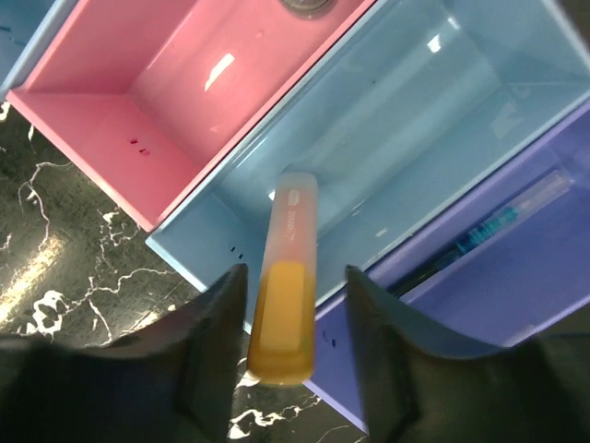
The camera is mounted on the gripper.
### How far into the scene is the spot at pixel (356, 299), counting from the camera? No need to be exact.
About 12 cm.

### farther from camera: the spot at pixel (82, 66) than the spot at pixel (279, 336)? True or false?
True.

### i need the depth for the spot at pixel (175, 140)
No need to be exact.
About 21 cm.

### Nearer to camera: the spot at pixel (410, 116), or the spot at pixel (96, 45)?
The spot at pixel (96, 45).

### How far does the spot at pixel (223, 409) lie from the point of view of this shot? No need to be exact.
About 10 cm.

### Taking depth into account, what's the distance between the spot at pixel (279, 336) and the spot at pixel (356, 299)? No need to be exact.
About 3 cm.

